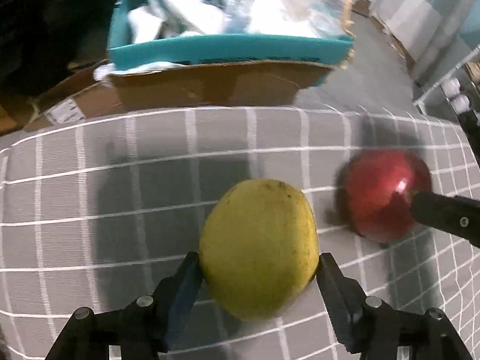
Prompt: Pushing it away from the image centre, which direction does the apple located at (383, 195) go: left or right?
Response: right

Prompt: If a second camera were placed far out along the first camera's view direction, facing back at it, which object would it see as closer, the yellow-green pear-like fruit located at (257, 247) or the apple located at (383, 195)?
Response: the apple

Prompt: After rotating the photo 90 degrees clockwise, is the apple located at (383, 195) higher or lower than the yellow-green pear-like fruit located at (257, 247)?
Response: lower

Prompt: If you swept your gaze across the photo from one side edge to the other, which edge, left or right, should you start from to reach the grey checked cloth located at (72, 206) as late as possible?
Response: right

